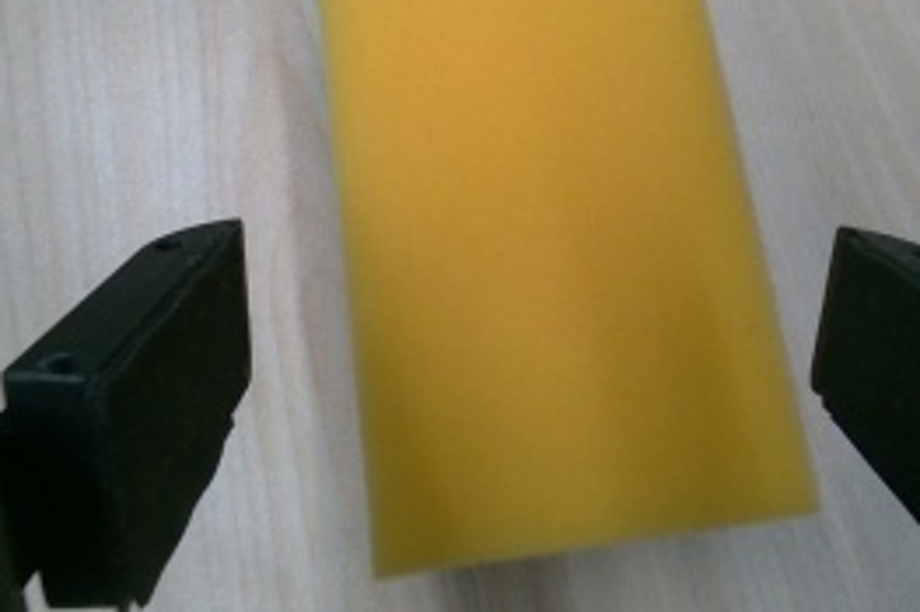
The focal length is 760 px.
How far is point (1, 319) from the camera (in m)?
0.157
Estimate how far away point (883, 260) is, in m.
0.076
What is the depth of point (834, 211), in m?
0.162
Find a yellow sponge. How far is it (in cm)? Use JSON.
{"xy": [578, 421], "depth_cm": 12.0}
